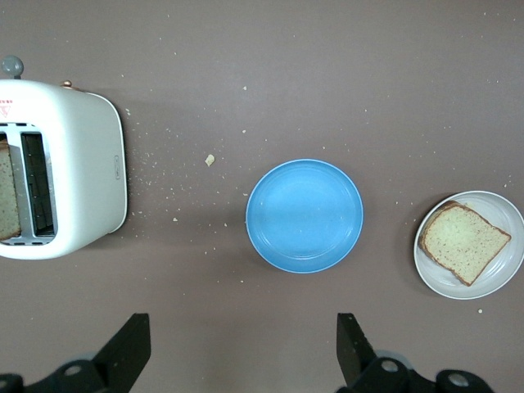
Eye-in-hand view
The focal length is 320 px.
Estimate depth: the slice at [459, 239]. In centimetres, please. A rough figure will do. 55
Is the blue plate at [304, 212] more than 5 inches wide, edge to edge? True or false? True.
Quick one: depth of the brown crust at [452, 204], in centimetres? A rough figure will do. 54
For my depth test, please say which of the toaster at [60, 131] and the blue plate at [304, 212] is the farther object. blue plate
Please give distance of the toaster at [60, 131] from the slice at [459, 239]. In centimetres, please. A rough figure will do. 62
